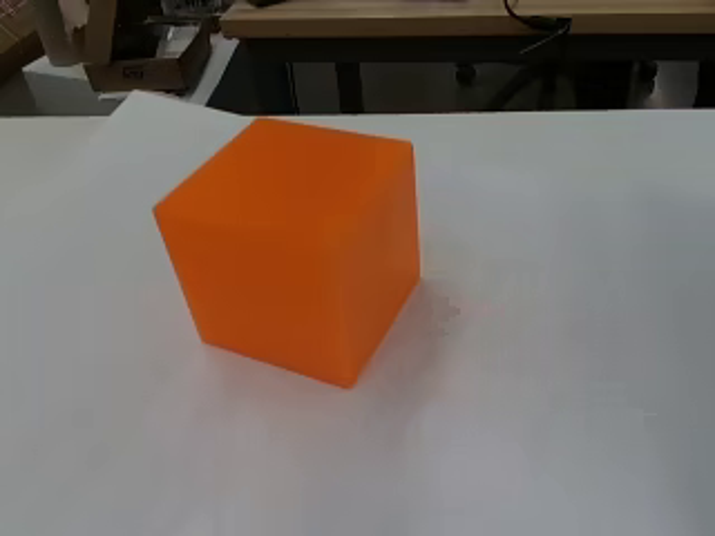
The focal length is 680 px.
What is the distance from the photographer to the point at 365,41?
1065 mm

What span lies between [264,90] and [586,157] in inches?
31.37

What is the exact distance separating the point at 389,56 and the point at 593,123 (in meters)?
0.616

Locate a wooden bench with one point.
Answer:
(447,18)

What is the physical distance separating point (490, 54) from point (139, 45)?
76.3 centimetres

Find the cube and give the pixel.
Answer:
(293, 262)

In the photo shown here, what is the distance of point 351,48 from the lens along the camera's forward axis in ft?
3.536

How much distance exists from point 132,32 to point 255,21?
18.65 inches

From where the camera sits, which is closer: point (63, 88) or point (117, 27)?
point (117, 27)

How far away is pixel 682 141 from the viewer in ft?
1.582

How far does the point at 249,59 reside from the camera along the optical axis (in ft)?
3.721

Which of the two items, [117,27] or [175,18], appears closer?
[117,27]

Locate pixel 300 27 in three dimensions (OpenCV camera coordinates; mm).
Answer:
(-94, -375, 1063)

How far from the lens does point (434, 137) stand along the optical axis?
0.520m

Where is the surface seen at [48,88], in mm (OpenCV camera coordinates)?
(-700, -404, 1532)

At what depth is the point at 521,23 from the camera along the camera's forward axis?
97.3 cm

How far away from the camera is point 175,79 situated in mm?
1355

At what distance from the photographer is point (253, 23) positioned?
3.530 feet

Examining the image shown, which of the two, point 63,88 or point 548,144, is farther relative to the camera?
point 63,88
